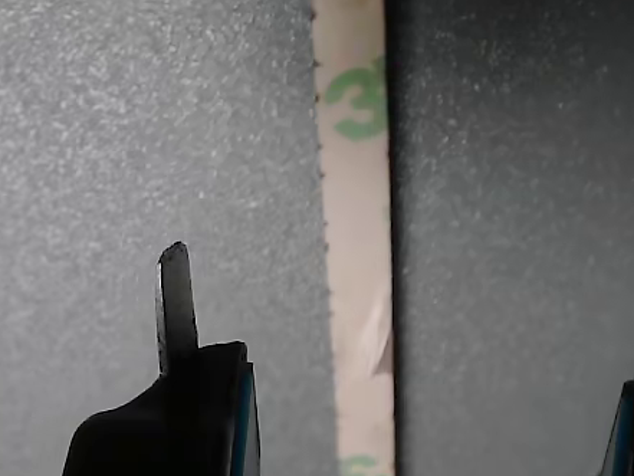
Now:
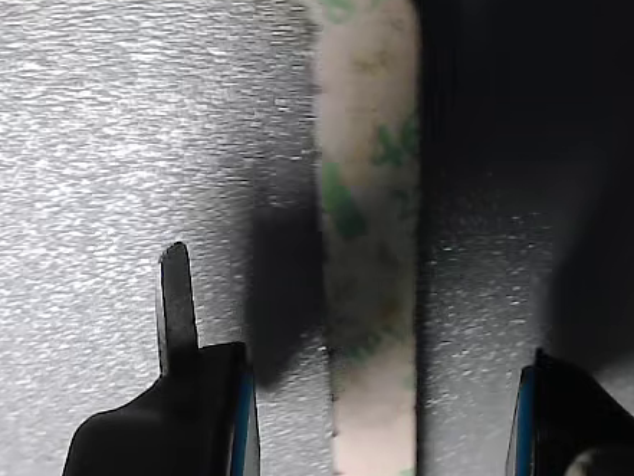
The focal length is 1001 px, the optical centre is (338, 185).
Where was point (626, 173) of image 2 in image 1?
out of view
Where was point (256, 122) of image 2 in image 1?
out of view
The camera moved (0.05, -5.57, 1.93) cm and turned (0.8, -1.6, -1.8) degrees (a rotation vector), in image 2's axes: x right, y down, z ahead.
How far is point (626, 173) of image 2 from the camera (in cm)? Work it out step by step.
Same point in image 1: out of view, so can't triangulate
Depth ≈ 11.5 cm
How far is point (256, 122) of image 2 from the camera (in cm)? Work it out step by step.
Same point in image 1: out of view, so can't triangulate
Depth ≈ 11.4 cm
